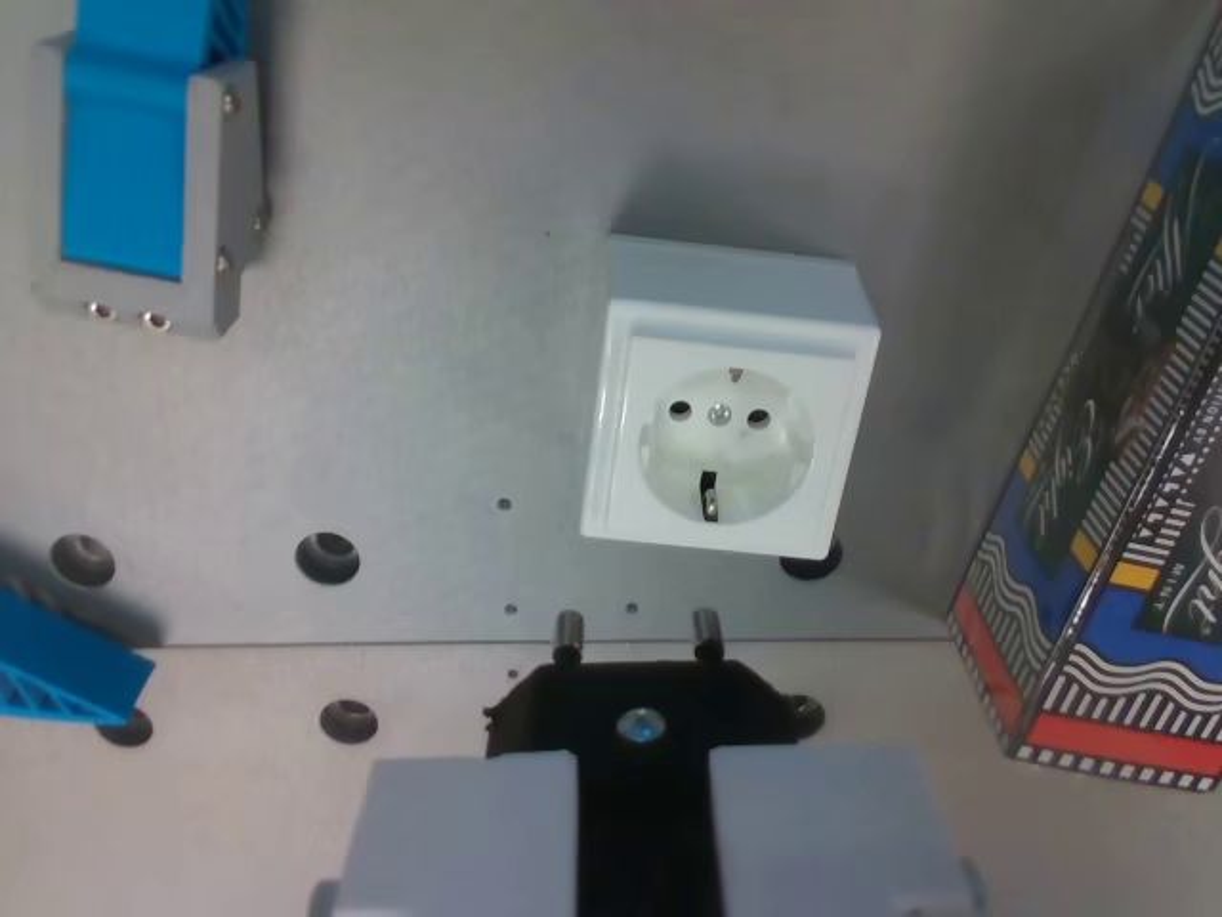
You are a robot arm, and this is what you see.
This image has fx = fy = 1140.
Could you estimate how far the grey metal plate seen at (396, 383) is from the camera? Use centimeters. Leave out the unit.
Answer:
30.7
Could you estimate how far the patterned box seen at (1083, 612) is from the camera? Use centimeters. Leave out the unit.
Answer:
27.2
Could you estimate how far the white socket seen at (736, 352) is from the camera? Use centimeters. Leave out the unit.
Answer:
25.1
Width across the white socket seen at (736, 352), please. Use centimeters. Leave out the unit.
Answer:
6.0
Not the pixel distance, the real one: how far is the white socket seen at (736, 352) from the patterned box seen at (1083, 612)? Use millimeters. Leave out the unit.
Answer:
105
